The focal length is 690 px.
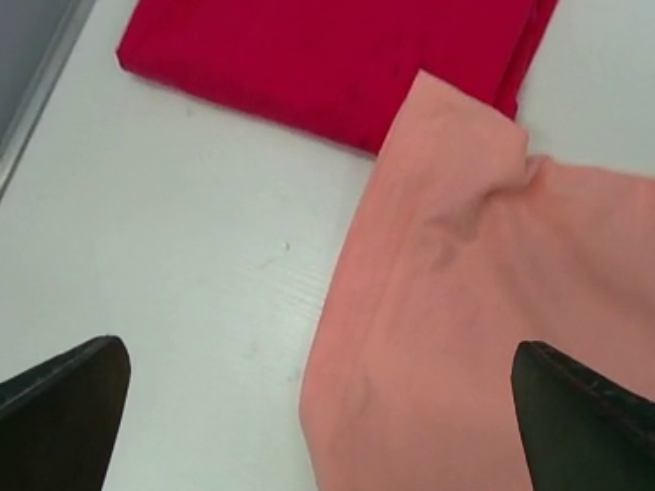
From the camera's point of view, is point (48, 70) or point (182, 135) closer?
point (182, 135)

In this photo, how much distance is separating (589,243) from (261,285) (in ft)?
0.618

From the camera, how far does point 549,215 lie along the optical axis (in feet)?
1.249

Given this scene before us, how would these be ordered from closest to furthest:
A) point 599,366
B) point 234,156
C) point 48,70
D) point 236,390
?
point 599,366, point 236,390, point 234,156, point 48,70

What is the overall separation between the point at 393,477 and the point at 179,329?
0.153m

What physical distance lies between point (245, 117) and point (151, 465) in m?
0.218

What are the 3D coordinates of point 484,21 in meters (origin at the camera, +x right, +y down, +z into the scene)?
(0.089, -0.125, 0.386)

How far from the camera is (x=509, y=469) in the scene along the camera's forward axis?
353 millimetres

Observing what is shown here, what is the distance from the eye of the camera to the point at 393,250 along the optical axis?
15.49 inches

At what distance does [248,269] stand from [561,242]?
0.181 metres

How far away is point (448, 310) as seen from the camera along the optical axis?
1.246ft

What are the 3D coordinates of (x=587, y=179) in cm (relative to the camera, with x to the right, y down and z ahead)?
(14.6, -3.7, 38.1)

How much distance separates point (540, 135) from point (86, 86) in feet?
0.971

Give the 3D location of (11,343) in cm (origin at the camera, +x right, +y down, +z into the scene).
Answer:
(-19.8, 6.2, 42.9)

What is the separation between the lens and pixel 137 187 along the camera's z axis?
43.8 cm

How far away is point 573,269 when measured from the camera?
37.1cm

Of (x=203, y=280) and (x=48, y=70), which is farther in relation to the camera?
(x=48, y=70)

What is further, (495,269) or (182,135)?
(182,135)

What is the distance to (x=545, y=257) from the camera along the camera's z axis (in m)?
0.376

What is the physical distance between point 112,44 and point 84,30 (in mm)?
26

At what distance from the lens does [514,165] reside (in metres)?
0.383

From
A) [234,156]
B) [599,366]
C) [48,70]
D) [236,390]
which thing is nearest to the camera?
[599,366]

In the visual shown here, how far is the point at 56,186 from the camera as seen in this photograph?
45.0 centimetres
